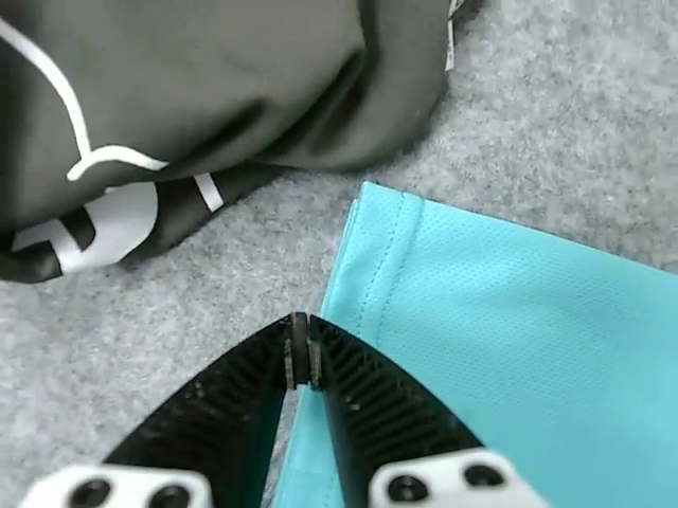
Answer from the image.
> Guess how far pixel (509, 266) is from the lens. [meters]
0.139 meters, roughly.
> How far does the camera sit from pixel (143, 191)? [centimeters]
Maybe 13.9 centimeters.
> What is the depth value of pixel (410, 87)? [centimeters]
Around 13.0 centimeters.
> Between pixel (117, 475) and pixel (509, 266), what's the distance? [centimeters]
roughly 11.1 centimeters
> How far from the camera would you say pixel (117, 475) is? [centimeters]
7.3 centimeters, roughly.
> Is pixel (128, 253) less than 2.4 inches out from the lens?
No.
